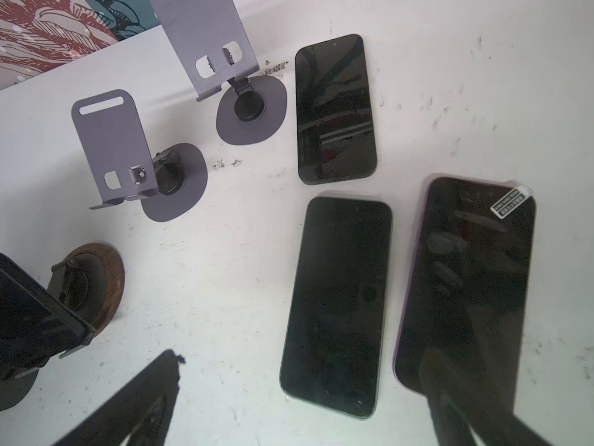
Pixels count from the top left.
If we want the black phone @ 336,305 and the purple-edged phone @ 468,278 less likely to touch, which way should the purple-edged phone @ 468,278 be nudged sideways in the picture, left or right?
right
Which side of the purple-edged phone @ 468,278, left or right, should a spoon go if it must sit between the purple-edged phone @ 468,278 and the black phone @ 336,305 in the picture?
left
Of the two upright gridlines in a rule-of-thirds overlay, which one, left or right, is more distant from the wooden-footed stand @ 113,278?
right
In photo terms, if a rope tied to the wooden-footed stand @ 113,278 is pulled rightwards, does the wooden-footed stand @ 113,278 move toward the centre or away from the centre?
toward the centre
